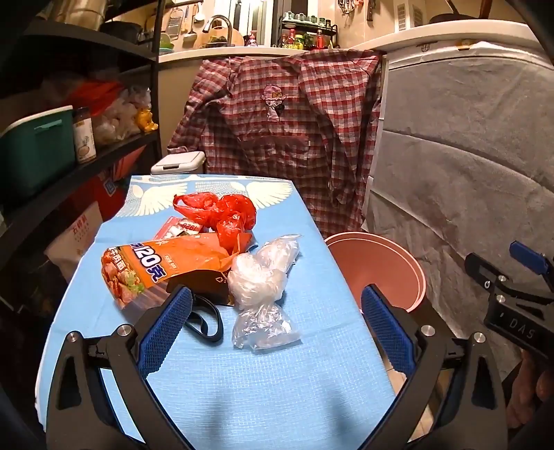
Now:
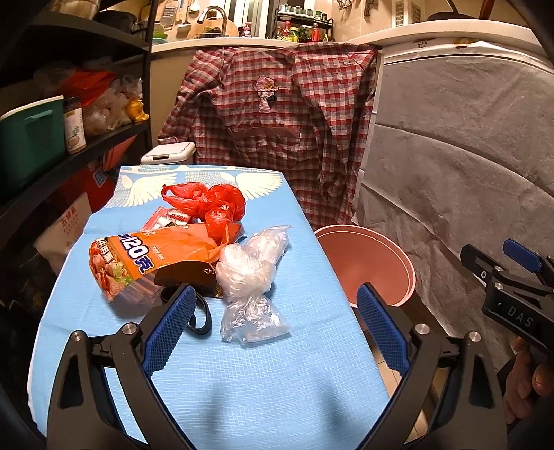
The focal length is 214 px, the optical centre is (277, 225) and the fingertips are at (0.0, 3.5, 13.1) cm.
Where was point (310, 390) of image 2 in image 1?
[320, 396]
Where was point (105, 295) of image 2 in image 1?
[118, 302]
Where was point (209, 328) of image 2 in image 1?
[221, 336]
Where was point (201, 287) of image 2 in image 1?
[213, 296]
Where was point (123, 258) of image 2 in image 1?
[136, 266]
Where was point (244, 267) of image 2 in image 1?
[255, 275]
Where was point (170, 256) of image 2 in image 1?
[183, 265]
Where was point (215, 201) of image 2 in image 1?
[227, 210]
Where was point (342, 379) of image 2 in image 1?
[351, 385]
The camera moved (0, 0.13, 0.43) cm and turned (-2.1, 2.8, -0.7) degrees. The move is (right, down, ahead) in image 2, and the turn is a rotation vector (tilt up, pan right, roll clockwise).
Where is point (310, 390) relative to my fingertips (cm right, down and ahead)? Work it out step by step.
In image 1: (320, 396)
Lens distortion: too large to triangulate
Depth ≈ 16.1 cm
Right of the camera ≈ 3.2 cm
Down from the camera ≈ 16.2 cm
From the fingertips = (right, down, depth) − fingertips = (3.2, 16.2, 16.1) − (0.0, 3.5, 13.1) = (3.2, 12.7, 3.0) cm
Is that point where the fingertips would close? no
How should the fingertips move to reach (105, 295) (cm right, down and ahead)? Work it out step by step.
In image 1: (118, 302)
Lens distortion: too large to triangulate
Depth ≈ 18.1 cm
Right of the camera ≈ -20.3 cm
Down from the camera ≈ 8.2 cm
From the fingertips = (right, down, depth) − fingertips = (-20.3, 8.2, 18.1) − (0.0, 3.5, 13.1) = (-20.3, 4.7, 5.0) cm
Is that point where the fingertips would close? no
